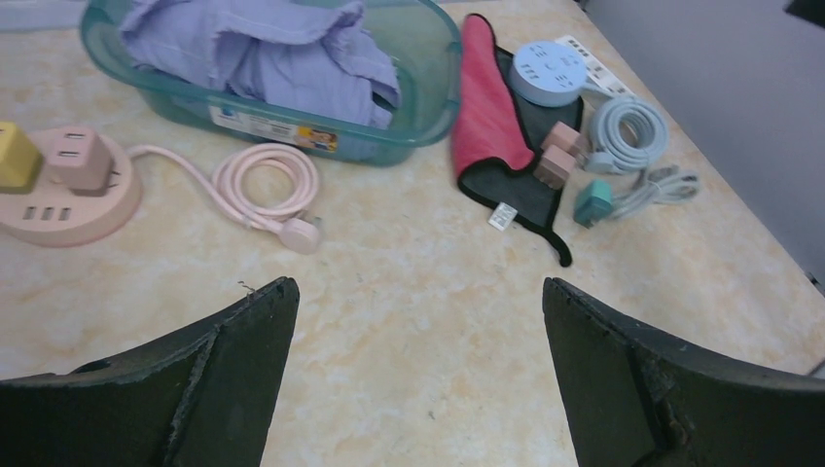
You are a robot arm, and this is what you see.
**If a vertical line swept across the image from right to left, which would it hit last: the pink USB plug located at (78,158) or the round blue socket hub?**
The pink USB plug.

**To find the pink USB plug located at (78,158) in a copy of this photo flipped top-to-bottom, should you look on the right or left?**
Left.

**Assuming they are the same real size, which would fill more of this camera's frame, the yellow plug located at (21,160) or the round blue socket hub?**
The yellow plug.

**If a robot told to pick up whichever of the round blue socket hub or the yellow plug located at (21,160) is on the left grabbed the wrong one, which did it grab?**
The round blue socket hub.

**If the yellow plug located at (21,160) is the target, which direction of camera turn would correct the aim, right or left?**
Left.

